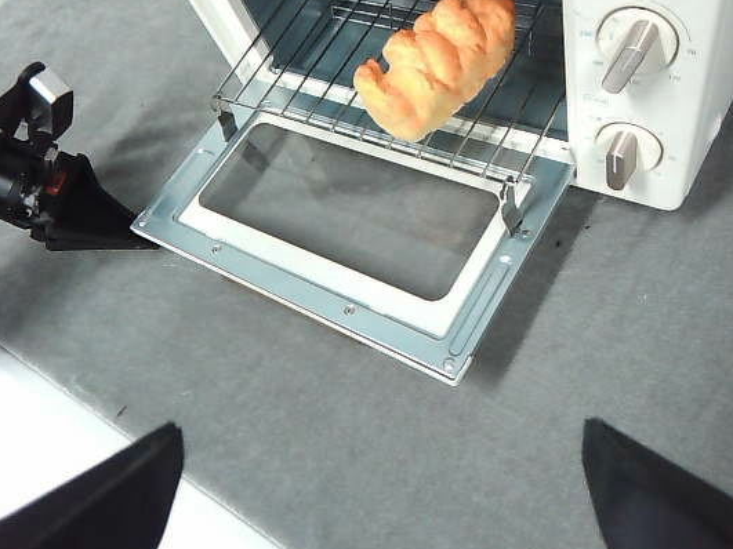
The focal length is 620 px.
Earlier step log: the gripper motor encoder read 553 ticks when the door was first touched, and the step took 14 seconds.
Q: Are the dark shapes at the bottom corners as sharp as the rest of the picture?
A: No, the dark shapes at the bottom corners look blurry.
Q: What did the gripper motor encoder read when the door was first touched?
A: 553 ticks
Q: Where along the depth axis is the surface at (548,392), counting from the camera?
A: Around 37.1 centimetres
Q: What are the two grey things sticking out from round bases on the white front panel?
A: Control knobs
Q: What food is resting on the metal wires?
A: Bread
